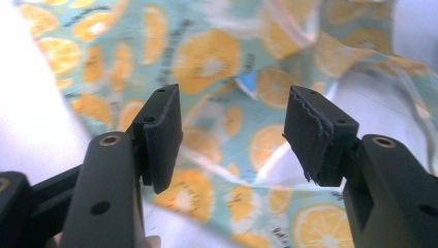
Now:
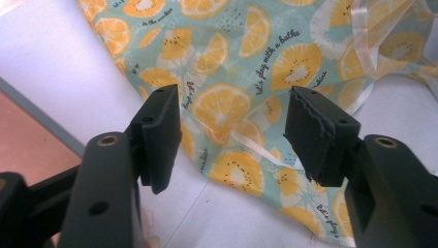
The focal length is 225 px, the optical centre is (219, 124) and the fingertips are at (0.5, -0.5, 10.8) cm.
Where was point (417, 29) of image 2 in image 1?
[378, 26]
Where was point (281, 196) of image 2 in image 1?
[232, 222]
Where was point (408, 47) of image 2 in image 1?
[374, 42]
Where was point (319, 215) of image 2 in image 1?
[275, 241]
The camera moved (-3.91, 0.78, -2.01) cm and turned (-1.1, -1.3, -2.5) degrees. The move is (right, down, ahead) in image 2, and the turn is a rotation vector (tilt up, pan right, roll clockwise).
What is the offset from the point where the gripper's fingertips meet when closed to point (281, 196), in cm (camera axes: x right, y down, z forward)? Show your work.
Match in image 1: (232, 222)
Lens distortion: small
Without the rotation = (232, 222) rotated by (1.1, 1.3, 2.5) degrees = (233, 218)
Disparity in x = 233 − 281 = -48 px
Pixels from centre = 233 − 219 = 14 px
Depth = (focal length × move right − pixels from centre × move ahead) / disparity = (225 × (-3.91) − 14 × (-2.01)) / (-48) = (-879.75 − (-28.14)) / (-48) = -851.61 / (-48) = 17.7 cm
Right of the camera = (x − centre x) × depth / focal length = (281 − 219) × 17.7 / 225 = 4.9 cm
Down from the camera = (y − centre y) × depth / focal length = (196 − 124) × 17.7 / 225 = 5.7 cm
Offset = (right, down, depth) − fingertips = (4.9, 5.7, 17.7) − (0.5, -0.5, 10.8) = (4.4, 6.2, 6.9) cm
Would the fingertips close on that exact spot? no
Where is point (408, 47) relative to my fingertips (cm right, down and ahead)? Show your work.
Match in image 1: (374, 42)
Lens distortion: small
Without the rotation = (374, 42) rotated by (1.1, 1.3, 2.5) degrees = (386, 43)
Disparity in x = 386 − 408 = -22 px
Pixels from centre = 386 − 219 = 167 px
Depth = (focal length × move right − pixels from centre × move ahead) / disparity = (225 × (-3.91) − 167 × (-2.01)) / (-22) = (-879.75 − (-335.67)) / (-22) = -544.08 / (-22) = 24.7 cm
Right of the camera ≈ 21.0 cm
Down from the camera ≈ -8.6 cm
Offset = (right, down, depth) − fingertips = (21.0, -8.6, 24.7) − (0.5, -0.5, 10.8) = (20.5, -8.1, 13.9) cm
Would the fingertips close on that exact spot? no
